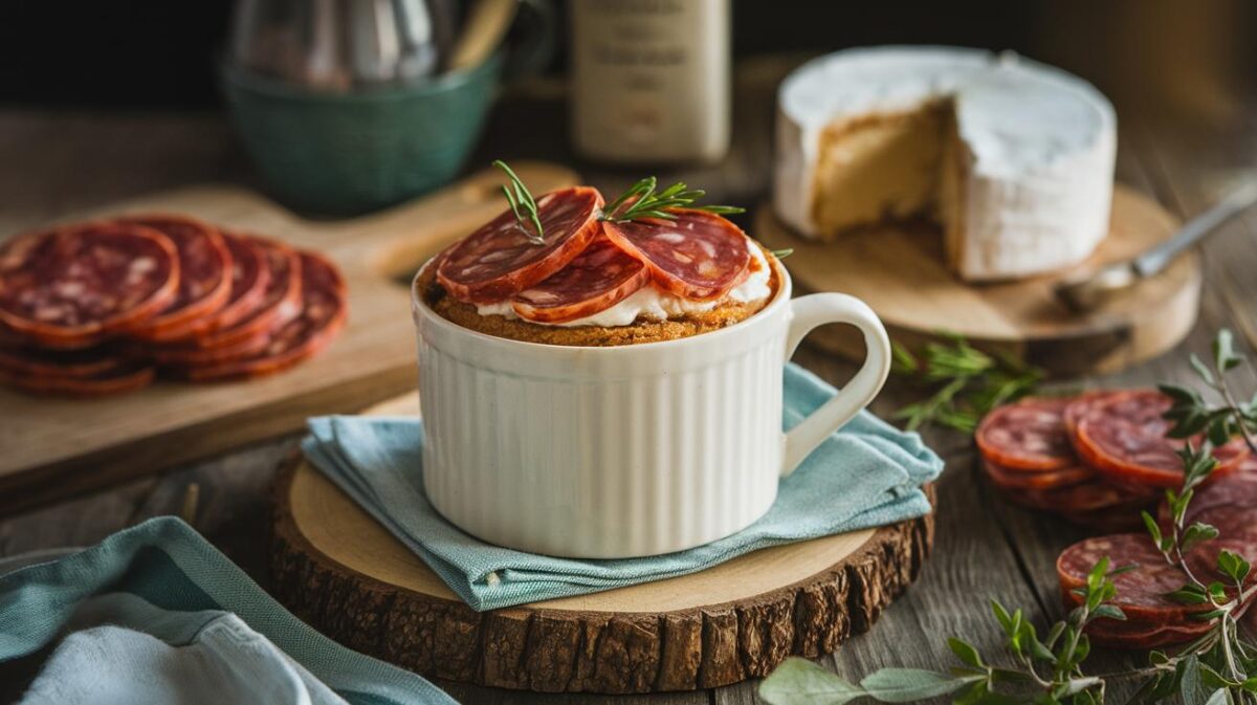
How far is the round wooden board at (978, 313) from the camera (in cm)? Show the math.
Endpoints: (795, 285), (1199, 263)
True size ≈ 15.0 cm
Size in the image = √((1199 - 795)² + (285 - 263)²) = 405 px
Focal length ≈ 3140 px
Distance from the camera = focal length · true size / size in the image = 3140 · 15.0 / 405 = 116.3 cm
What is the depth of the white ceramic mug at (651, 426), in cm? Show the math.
Endpoints: (418, 375), (886, 381)
True size ≈ 14.5 cm
Size in the image = √((886 - 418)² + (381 - 375)²) = 468 px
Distance from the camera = focal length · true size / size in the image = 3140 · 14.5 / 468 = 97.3 cm
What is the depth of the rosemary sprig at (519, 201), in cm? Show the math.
Endpoints: (504, 161), (539, 243)
True size ≈ 2.8 cm
Size in the image = √((539 - 504)² + (243 - 161)²) = 89 px
Distance from the camera = focal length · true size / size in the image = 3140 · 2.8 / 89 = 98.8 cm
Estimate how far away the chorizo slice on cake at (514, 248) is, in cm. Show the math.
Endpoints: (448, 293), (601, 197)
True size ≈ 5.6 cm
Size in the image = √((601 - 448)² + (293 - 197)²) = 181 px
Distance from the camera = focal length · true size / size in the image = 3140 · 5.6 / 181 = 97.1 cm
